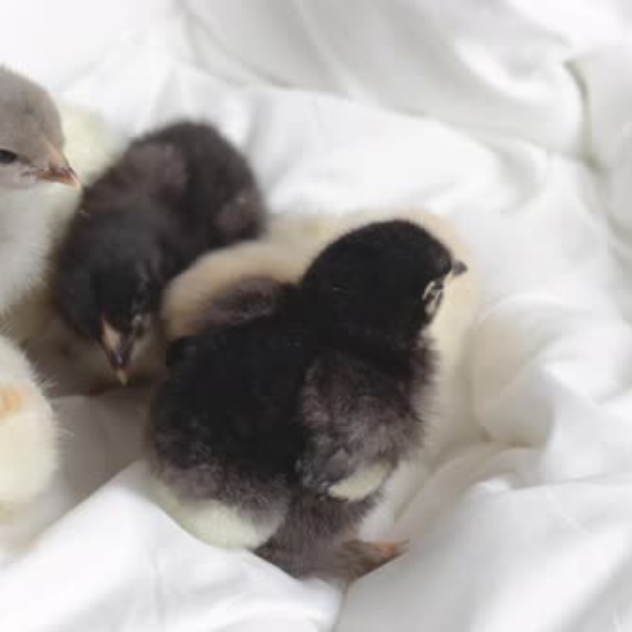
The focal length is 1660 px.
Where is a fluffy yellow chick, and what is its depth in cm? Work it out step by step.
Location: (296, 259)
Edge pixels: (166, 290), (474, 271)
Span in pixels = √((474 - 166)² + (290 - 271)²) = 309 px
Physical span ≈ 9.2 cm
Depth = focal length · physical span / span in pixels = 1660 · 9.2 / 309 = 49.4 cm
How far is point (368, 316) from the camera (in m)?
0.432
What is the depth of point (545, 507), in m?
0.431
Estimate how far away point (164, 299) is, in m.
0.491
